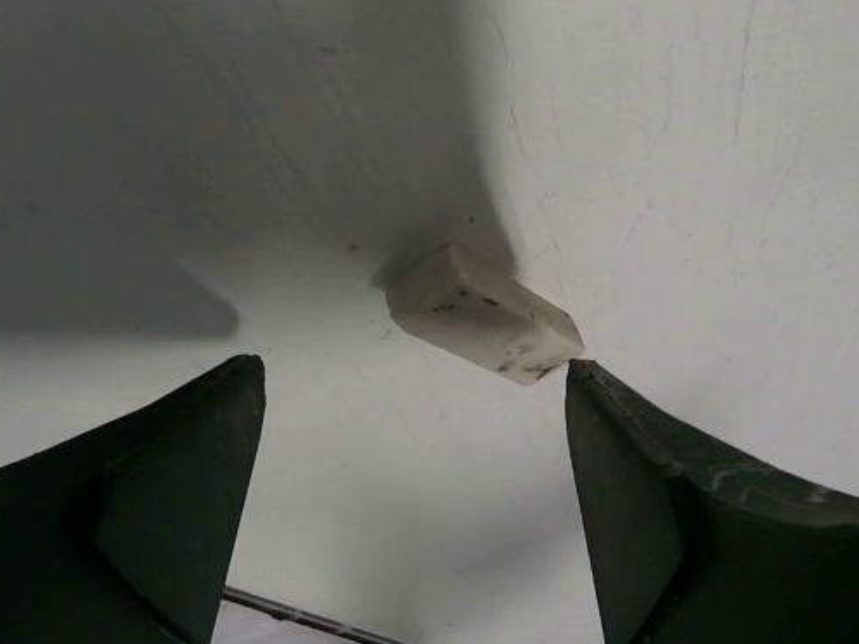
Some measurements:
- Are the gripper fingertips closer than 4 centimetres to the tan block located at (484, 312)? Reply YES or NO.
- YES
